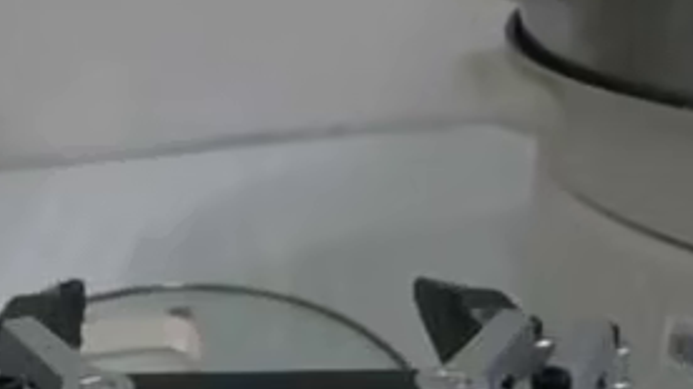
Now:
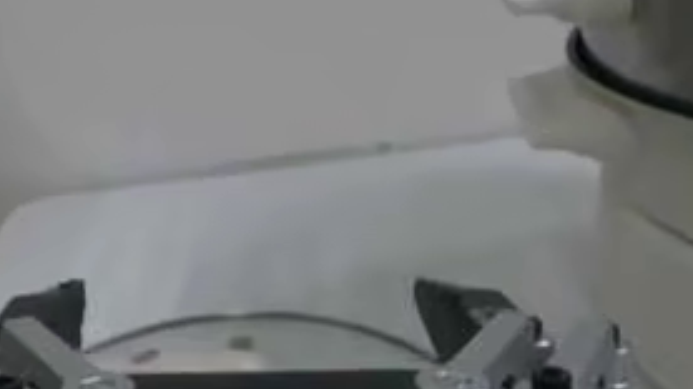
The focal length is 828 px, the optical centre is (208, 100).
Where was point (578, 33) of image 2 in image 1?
[517, 14]
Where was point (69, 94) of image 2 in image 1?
[24, 68]
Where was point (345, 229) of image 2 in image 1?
[293, 208]
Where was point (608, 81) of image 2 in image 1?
[542, 58]
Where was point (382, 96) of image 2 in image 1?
[337, 80]
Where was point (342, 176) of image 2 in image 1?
[294, 158]
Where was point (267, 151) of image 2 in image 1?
[221, 132]
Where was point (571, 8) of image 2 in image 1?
out of view
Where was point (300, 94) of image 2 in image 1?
[255, 75]
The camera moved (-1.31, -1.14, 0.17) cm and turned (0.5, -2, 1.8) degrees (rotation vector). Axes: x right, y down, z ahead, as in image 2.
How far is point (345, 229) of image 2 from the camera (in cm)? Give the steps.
Same point in image 1: (293, 208)
Lens distortion: small
Corrected for the turn = (293, 208) rotated by (-0.5, 2, -1.8) degrees = (326, 213)
Shift in x = 326 - 345 = -19 px
Pixels from centre = 326 - 208 = 118 px
Depth = (focal length * move right - pixels from centre * move ahead) / shift = (828 * (-1.31) - 118 * 0.17) / (-19) = (-1084.68 - 20.06) / (-19) = -1104.74 / (-19) = 58.1 cm
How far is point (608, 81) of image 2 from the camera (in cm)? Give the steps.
Same point in image 1: (542, 58)
Lens distortion: small
Corrected for the turn = (542, 58) rotated by (-0.5, 2, -1.8) degrees = (575, 54)
Shift in x = 575 - 608 = -33 px
Pixels from centre = 575 - 208 = 367 px
Depth = (focal length * move right - pixels from centre * move ahead) / shift = (828 * (-1.31) - 367 * 0.17) / (-33) = (-1084.68 - 62.39) / (-33) = -1147.07 / (-33) = 34.8 cm
